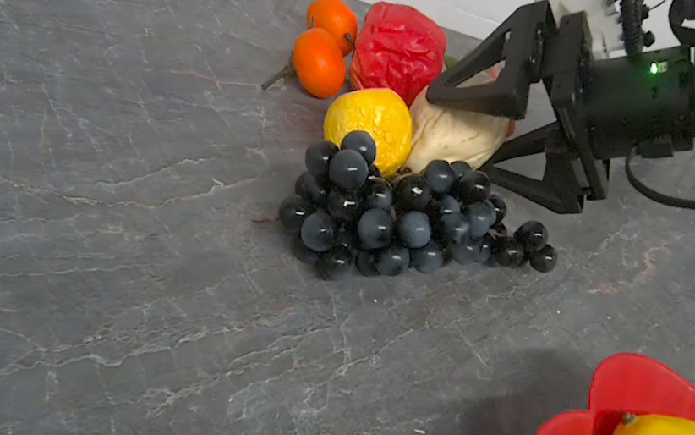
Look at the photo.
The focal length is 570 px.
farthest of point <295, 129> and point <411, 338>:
Point <295, 129>.
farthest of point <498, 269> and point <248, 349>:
Point <498, 269>.
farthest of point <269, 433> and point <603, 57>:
Point <603, 57>.
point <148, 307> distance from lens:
25.8 cm.
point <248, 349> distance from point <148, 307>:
4.7 cm.
